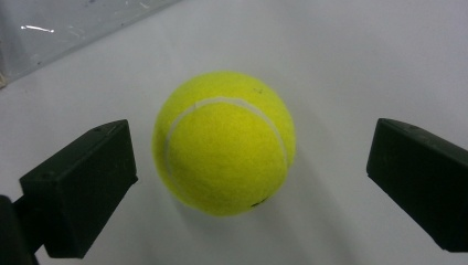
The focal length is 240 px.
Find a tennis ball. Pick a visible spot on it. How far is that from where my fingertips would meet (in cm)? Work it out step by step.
Where the fingertips would meet: at (252, 146), depth ~ 11.2 cm
Tennis ball: at (223, 140), depth ~ 8.7 cm
Forward = object depth - fingertip depth = 8.7 - 11.2 = -2.5 cm
Right of the fingertips ~ -1.2 cm
Down from the fingertips ~ -0.3 cm
Distance = sqrt(forward**2 + right**2 + down**2) = sqrt((-2.5)**2 + (-1.2)**2 + (-0.3)**2) = 2.8 cm
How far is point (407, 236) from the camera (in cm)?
13.5
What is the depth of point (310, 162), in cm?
14.7
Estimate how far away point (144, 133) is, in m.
0.16
